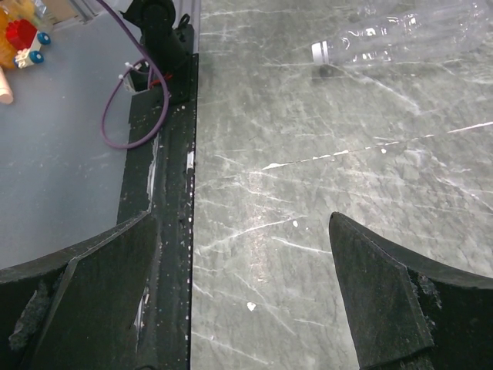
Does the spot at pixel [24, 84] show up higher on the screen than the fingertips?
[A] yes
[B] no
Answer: A
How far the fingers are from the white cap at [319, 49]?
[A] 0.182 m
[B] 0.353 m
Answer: B
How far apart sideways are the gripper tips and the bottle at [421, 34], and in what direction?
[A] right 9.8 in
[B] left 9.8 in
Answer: A
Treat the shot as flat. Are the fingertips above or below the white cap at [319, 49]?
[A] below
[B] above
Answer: A
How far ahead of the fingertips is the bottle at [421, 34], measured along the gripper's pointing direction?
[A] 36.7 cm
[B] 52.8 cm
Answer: A
